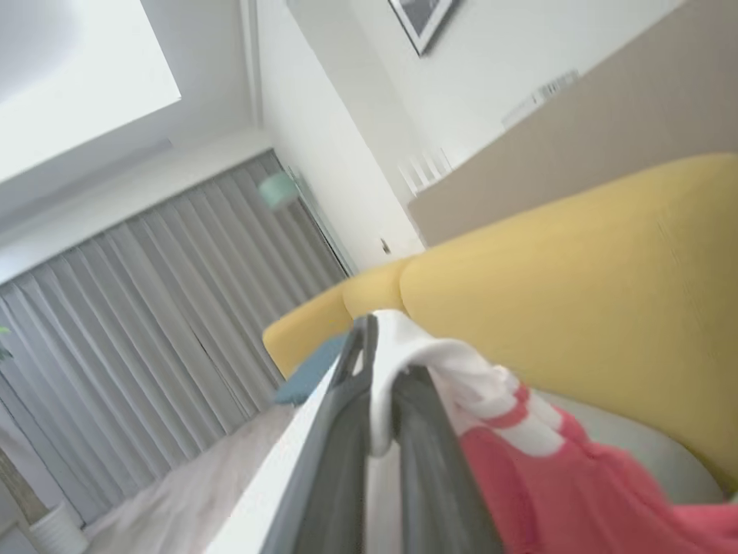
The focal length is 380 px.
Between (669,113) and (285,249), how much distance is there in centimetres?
320.1

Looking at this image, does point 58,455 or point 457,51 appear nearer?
point 457,51

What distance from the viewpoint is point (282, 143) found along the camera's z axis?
3.21m

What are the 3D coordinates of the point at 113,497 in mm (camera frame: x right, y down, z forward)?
(-2148, 1851, 3031)

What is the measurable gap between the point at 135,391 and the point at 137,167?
191.3 centimetres

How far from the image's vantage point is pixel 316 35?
70.63 inches

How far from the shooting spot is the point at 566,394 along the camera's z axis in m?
0.77

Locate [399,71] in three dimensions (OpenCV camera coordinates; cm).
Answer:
(14.2, -95.2, 176.2)

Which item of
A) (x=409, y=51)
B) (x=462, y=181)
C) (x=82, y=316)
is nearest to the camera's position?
(x=462, y=181)

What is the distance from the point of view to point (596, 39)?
3.096 feet

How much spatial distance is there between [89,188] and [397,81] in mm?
2766

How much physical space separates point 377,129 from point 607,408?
1.53 meters

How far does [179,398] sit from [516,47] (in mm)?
3438

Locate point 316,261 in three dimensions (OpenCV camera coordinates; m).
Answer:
(-0.500, -0.148, 3.625)

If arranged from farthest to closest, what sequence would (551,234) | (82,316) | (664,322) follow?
(82,316) > (551,234) > (664,322)

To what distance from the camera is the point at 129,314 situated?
3.21 meters

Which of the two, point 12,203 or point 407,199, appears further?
point 12,203

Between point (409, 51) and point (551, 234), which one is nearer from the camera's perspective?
point (551, 234)

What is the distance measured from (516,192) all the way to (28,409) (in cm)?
395.4

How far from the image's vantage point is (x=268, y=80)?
2642 mm

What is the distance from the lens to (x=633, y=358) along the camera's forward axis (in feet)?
1.88

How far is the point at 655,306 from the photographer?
0.50m

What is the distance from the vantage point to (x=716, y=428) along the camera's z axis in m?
0.50
